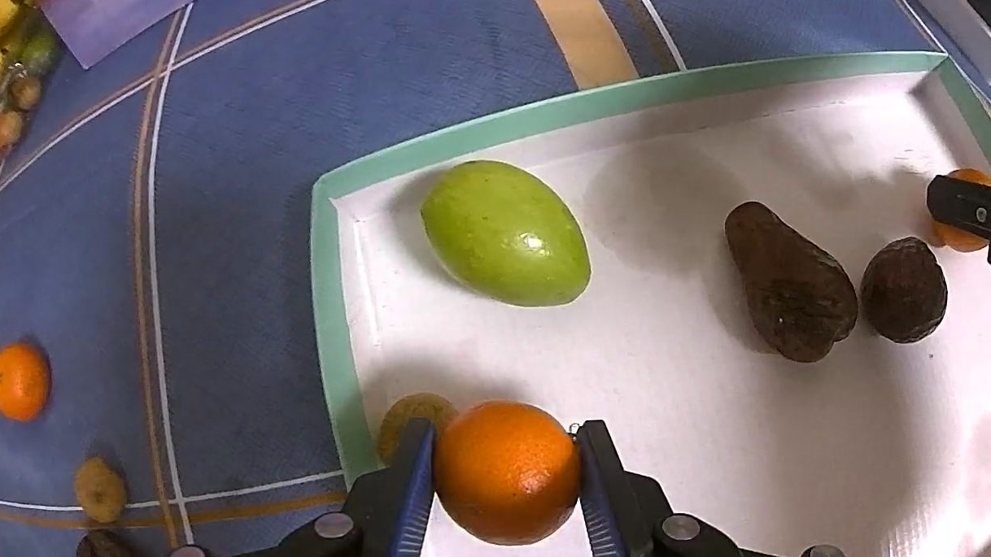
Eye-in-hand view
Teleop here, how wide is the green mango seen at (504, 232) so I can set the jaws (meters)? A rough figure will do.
~0.04 meters
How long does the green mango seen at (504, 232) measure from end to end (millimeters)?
~53 millimeters
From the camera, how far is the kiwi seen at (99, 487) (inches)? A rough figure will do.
~6 inches
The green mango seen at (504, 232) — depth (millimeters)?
~134 millimeters
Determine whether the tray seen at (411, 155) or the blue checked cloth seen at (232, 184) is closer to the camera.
the tray
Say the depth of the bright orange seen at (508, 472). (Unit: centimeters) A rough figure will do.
~10 centimeters
